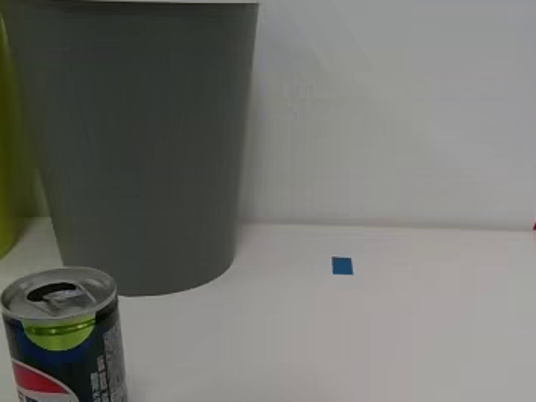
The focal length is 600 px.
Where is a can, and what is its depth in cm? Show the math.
Position in the image: (70, 376)
Edges: (17, 385), (124, 374)
Size in pixels = √((124 - 17)² + (385 - 374)²) = 108 px
True size ≈ 4.9 cm
Distance from the camera = focal length · true size / size in pixels = 600 · 4.9 / 108 = 27.2 cm
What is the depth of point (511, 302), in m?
0.506
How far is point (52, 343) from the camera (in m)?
0.262
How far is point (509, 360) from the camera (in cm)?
42.5
